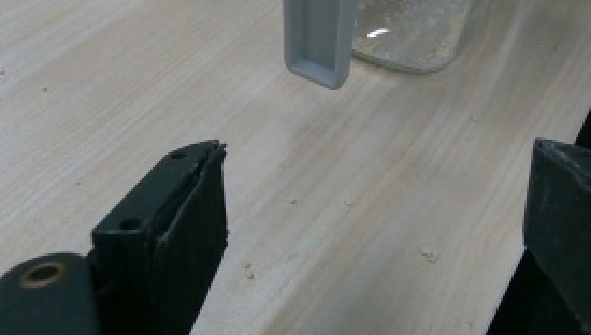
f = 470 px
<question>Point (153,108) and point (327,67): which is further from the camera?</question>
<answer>point (153,108)</answer>
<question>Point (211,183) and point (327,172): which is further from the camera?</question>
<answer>point (327,172)</answer>
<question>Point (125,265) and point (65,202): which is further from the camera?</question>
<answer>point (65,202)</answer>
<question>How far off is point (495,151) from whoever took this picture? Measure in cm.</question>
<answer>16.3</answer>
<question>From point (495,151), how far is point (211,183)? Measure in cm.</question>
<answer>11.3</answer>
